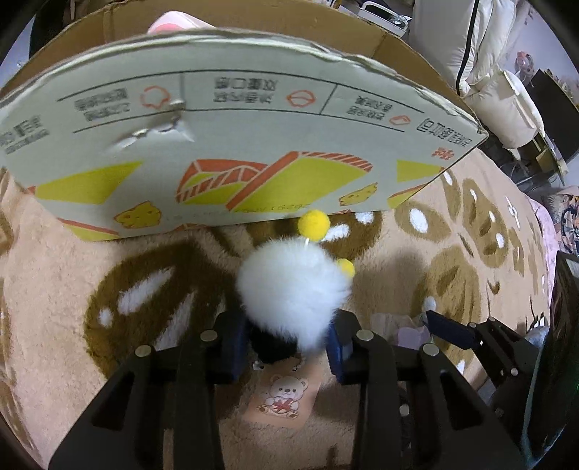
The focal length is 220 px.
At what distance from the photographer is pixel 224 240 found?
13.4cm

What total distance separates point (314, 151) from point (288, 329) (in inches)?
2.82

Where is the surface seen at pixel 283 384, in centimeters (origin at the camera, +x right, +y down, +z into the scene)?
(-0.2, 8.9, 11.1)

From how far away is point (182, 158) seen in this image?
6.6 centimetres

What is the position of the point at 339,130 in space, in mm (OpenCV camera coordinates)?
(19, -37, 71)

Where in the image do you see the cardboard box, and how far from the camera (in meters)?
(231,119), 0.056 meters

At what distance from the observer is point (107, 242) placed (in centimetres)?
10.9

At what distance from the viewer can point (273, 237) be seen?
0.14 meters

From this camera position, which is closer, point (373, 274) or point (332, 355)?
point (332, 355)

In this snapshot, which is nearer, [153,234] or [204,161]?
[204,161]

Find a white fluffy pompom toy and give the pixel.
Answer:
(293, 286)

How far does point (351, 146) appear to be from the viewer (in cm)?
8.2

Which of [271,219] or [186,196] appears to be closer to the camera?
[186,196]

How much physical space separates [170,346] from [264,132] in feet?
0.39

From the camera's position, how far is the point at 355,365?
67 millimetres

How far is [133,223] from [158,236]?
25 millimetres

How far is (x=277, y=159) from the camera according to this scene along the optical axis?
81 mm

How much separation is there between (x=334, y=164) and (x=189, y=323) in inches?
4.45

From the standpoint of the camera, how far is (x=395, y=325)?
0.486 ft
